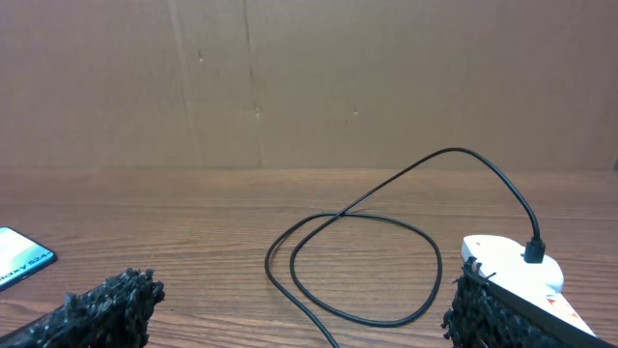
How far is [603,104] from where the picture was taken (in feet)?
1.74

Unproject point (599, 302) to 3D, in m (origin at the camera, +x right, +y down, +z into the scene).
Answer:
(0.290, 0.128, 0.308)

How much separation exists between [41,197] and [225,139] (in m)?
0.36

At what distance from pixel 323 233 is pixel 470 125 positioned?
0.35 metres

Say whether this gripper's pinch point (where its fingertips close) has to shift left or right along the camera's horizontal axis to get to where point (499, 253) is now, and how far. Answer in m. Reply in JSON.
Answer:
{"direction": "right", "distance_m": 0.210}

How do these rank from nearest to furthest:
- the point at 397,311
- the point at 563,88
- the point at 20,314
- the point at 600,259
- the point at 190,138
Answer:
the point at 397,311, the point at 20,314, the point at 600,259, the point at 563,88, the point at 190,138

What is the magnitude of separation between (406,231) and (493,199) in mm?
176

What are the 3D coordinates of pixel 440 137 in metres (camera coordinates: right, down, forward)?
(0.255, -0.066, 0.591)

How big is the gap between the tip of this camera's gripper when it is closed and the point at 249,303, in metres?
0.27

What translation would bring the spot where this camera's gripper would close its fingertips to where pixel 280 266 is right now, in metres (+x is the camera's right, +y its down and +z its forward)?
(-0.031, 0.079, 0.287)

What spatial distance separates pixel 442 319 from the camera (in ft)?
0.98

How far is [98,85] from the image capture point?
64.4cm

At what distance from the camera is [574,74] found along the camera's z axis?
0.52m

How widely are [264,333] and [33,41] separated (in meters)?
0.73

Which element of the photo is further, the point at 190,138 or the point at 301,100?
the point at 190,138

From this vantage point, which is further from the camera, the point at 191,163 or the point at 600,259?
the point at 191,163

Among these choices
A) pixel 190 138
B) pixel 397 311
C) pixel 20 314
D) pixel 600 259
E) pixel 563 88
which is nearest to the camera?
pixel 397 311

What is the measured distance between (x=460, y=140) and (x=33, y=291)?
0.68 m

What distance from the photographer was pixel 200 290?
35.2cm

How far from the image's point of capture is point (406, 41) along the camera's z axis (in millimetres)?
533

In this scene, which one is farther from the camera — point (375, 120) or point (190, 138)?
point (190, 138)

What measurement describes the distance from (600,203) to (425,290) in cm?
35.5

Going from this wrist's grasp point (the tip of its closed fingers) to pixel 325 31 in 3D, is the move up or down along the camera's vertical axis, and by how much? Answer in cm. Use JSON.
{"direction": "up", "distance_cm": 28.0}

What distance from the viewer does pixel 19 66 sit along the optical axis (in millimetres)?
649

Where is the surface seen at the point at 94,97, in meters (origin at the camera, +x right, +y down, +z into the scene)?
(-0.447, -0.159, 0.656)

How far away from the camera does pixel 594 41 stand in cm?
49.6

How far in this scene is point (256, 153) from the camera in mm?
656
